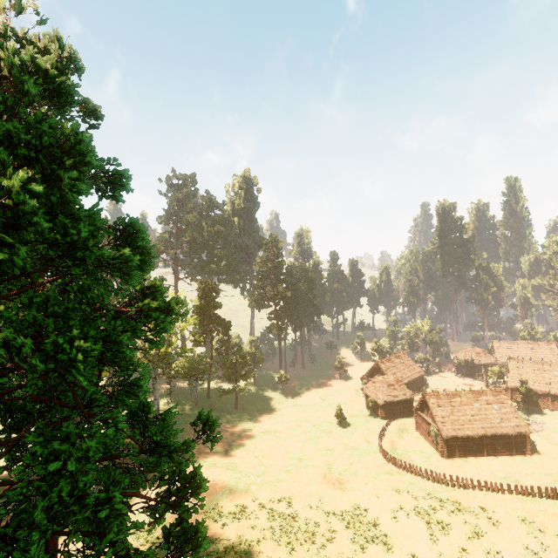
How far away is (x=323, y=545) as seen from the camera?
25062mm

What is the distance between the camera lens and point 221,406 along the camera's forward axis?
181ft

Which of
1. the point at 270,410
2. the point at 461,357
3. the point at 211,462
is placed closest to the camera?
the point at 211,462

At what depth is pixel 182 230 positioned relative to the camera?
236 ft

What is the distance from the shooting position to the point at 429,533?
81.1ft

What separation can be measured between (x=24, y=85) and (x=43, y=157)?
1540mm

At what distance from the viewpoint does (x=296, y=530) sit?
26812 mm

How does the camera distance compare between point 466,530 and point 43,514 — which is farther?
point 466,530

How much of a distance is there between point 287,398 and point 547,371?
50234 millimetres

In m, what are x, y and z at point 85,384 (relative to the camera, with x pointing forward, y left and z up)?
(5.41, 3.76, -2.04)

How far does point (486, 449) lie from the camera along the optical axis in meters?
39.5

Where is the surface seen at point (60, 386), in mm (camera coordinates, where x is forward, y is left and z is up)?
(7766, 6079, -2997)

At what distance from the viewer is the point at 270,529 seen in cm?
2686

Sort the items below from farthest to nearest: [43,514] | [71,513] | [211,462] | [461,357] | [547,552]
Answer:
[461,357]
[211,462]
[547,552]
[71,513]
[43,514]

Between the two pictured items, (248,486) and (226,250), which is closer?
(248,486)

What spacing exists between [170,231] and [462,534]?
77455mm

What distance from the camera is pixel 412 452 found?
136 feet

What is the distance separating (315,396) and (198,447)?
91.0 ft

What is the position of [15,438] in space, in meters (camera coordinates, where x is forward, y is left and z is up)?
(7.33, 6.93, -4.20)

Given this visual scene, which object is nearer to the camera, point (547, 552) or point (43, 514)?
point (43, 514)

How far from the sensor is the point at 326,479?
113 feet

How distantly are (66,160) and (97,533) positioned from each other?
9.04 m

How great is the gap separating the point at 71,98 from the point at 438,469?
165 feet
